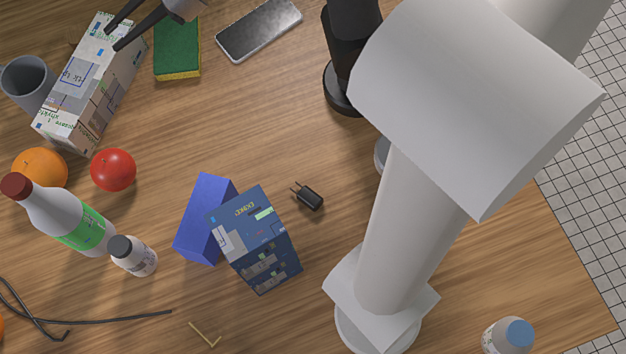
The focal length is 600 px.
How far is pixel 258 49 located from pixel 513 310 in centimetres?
56.2

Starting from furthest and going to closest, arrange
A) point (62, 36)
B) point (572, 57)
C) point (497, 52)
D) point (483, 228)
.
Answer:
point (62, 36) → point (483, 228) → point (572, 57) → point (497, 52)

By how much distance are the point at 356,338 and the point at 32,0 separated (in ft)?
2.691

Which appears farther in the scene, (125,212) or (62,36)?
(62,36)

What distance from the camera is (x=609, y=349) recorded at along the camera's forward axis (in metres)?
1.453

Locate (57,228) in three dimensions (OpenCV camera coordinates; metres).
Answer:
(-0.322, 0.065, 0.753)

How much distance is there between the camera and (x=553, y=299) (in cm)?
81.0

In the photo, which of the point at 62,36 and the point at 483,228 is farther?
the point at 62,36

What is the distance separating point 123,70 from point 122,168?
0.180 m

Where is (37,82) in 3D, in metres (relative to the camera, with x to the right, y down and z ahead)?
(-0.455, -0.157, 0.986)

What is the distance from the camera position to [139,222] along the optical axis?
898 mm

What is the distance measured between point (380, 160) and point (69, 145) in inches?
18.53

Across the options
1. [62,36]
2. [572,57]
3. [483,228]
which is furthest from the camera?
[62,36]

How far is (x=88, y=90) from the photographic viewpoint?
0.899 metres

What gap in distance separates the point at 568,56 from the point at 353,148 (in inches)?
23.88

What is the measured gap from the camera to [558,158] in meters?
1.639

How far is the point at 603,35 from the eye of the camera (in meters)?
1.767

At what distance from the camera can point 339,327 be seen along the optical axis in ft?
2.576

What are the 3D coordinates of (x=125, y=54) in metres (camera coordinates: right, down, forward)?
(-0.297, -0.193, 0.946)

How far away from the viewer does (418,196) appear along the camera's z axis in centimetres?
35.5

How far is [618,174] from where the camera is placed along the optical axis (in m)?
1.610

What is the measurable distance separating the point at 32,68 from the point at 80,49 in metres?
0.094
